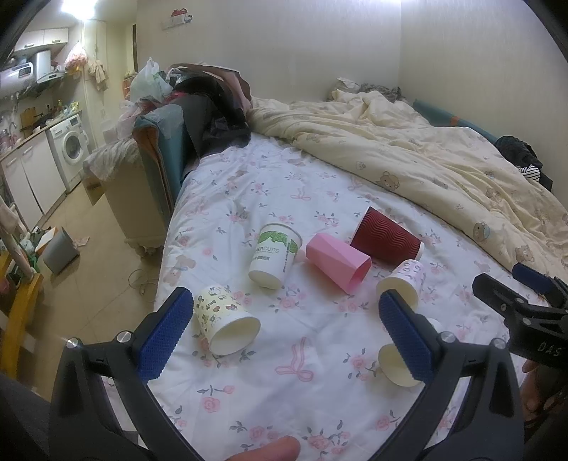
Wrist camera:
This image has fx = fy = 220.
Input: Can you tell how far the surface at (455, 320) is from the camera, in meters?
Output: Approximately 0.26 meters
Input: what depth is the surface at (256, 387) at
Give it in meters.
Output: Approximately 0.20 meters
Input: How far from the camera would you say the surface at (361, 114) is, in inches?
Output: Approximately 42 inches
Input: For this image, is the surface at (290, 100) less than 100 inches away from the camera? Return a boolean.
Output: True
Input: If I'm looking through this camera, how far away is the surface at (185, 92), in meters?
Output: Approximately 0.84 meters
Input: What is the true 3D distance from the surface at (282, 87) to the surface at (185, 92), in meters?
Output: Approximately 0.73 meters
